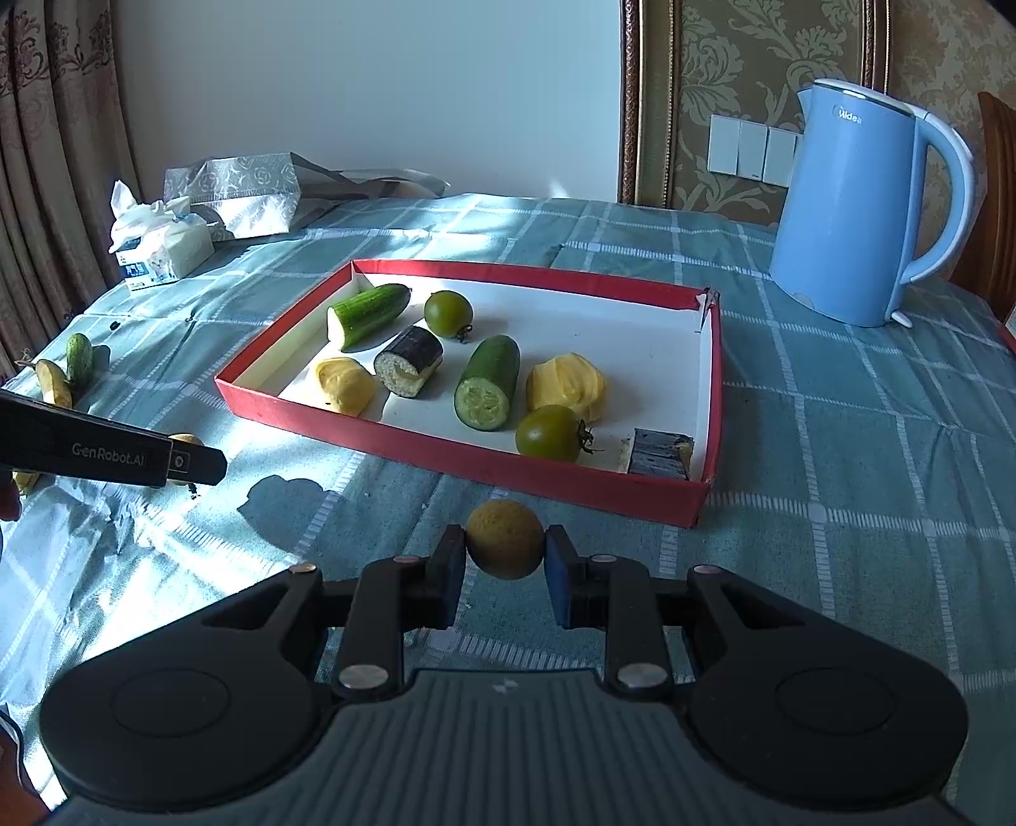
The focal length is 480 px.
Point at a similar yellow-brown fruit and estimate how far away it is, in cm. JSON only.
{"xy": [505, 537], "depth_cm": 13.4}
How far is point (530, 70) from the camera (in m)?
0.58
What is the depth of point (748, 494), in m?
0.23
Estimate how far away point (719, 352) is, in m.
0.27
